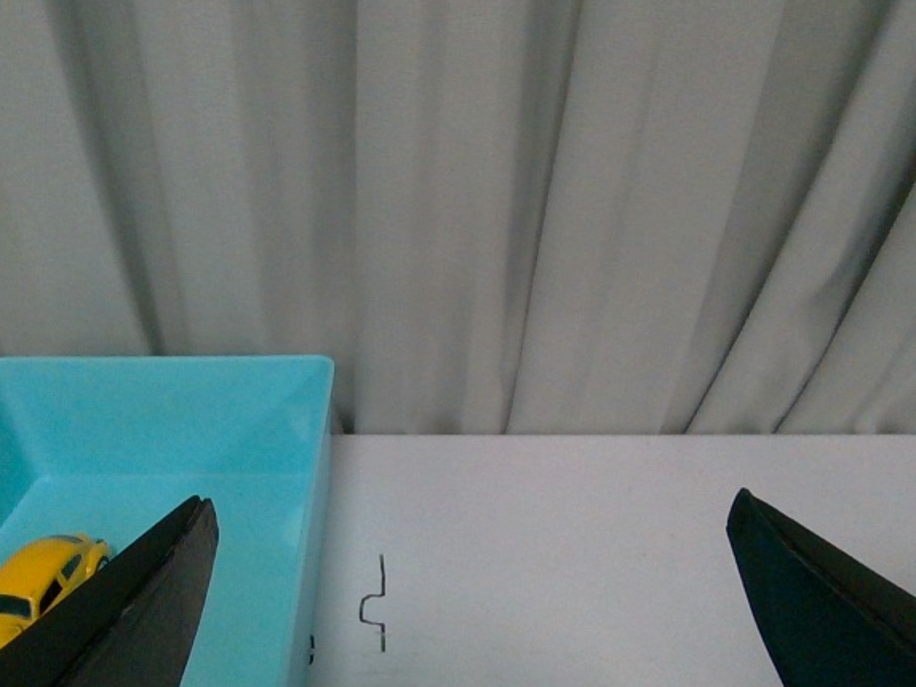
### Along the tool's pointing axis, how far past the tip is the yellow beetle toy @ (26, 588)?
16.2 cm

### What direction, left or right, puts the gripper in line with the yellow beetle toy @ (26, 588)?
left

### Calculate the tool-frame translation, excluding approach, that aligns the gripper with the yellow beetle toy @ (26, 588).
left 21.5 cm; down 20.8 cm

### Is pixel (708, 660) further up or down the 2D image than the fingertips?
down

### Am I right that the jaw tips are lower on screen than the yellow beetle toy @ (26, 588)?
no

